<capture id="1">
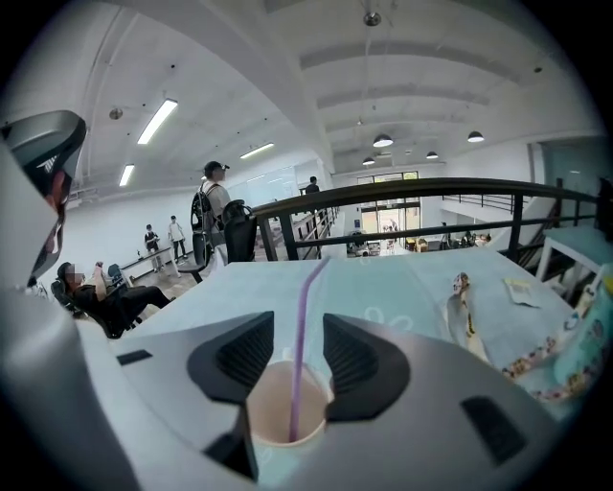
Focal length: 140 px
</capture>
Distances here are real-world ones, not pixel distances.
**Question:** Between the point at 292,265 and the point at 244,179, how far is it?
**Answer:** 571 cm.

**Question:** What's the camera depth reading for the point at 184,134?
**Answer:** 265 cm.

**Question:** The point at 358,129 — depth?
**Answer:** 430 cm.

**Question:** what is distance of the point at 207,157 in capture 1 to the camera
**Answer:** 434 cm.

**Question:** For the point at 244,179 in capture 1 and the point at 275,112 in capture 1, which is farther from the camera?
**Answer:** The point at 244,179 in capture 1.

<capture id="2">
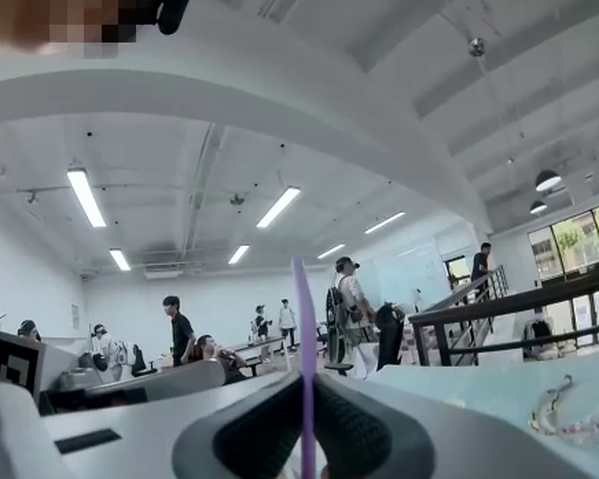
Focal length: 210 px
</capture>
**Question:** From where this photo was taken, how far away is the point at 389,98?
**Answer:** 257 cm.

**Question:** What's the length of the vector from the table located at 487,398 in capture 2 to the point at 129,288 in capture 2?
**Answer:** 664 cm.

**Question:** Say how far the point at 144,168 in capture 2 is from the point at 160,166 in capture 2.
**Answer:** 21 cm.

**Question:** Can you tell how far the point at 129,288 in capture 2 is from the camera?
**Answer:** 458 cm.

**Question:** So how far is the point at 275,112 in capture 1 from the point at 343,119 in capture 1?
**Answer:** 219 cm.

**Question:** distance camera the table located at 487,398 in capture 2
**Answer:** 40 cm.

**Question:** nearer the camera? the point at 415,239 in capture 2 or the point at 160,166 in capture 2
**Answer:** The point at 160,166 in capture 2.

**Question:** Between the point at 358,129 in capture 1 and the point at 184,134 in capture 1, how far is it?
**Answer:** 561 cm.

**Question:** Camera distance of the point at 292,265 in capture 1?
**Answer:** 59 cm.

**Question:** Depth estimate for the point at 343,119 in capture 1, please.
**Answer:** 373 cm.

